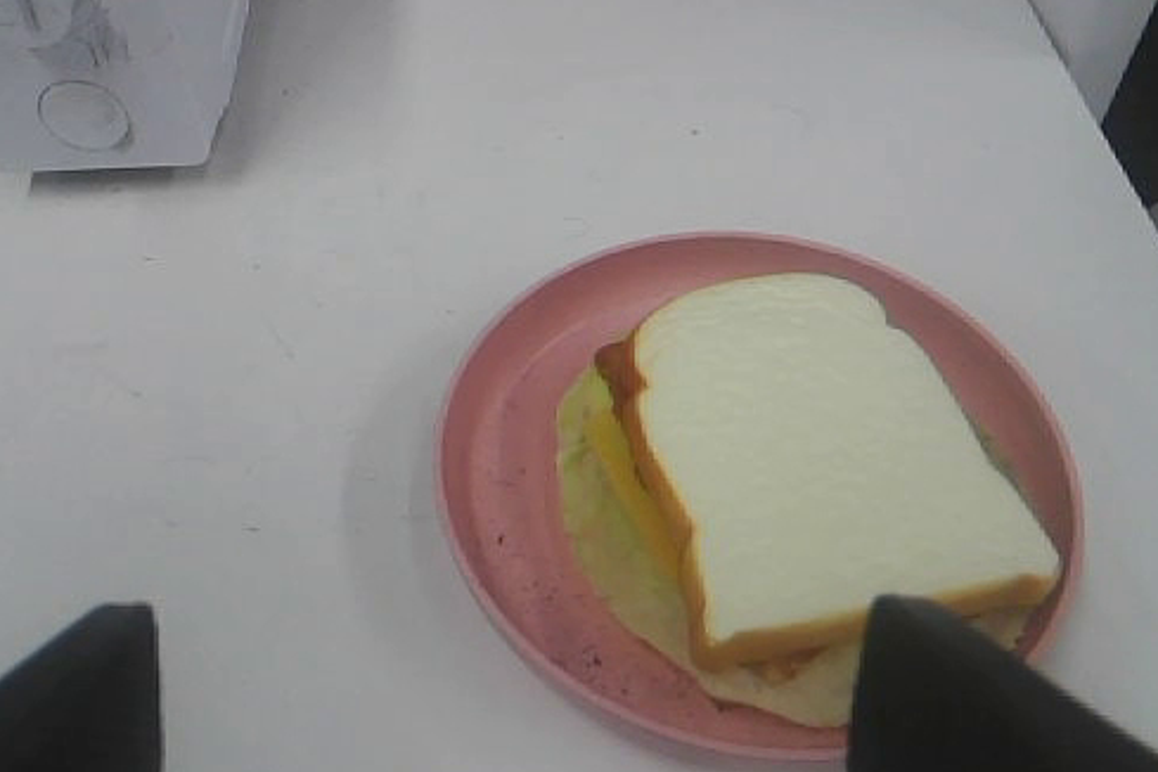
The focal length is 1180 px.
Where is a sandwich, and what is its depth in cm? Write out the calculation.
Location: (773, 460)
Edge pixels: (622, 622), (953, 397)
Apparent span = √((953 - 622)² + (622 - 397)²) = 400 px
Physical span ≈ 12.7 cm
Depth = focal length · physical span / apparent span = 1180 · 12.7 / 400 = 37.5 cm
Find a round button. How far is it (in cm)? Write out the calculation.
Location: (84, 114)
Edge pixels: (39, 116), (129, 116)
Apparent span = 129 - 39 = 90 px
Physical span ≈ 3.7 cm
Depth = focal length · physical span / apparent span = 1180 · 3.7 / 90 = 48.5 cm
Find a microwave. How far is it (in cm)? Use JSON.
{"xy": [50, 3], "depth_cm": 43.9}
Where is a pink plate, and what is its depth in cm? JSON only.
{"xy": [498, 484], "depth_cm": 41.4}
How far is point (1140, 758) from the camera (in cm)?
8.7
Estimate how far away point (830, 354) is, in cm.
39.1
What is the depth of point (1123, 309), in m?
0.473
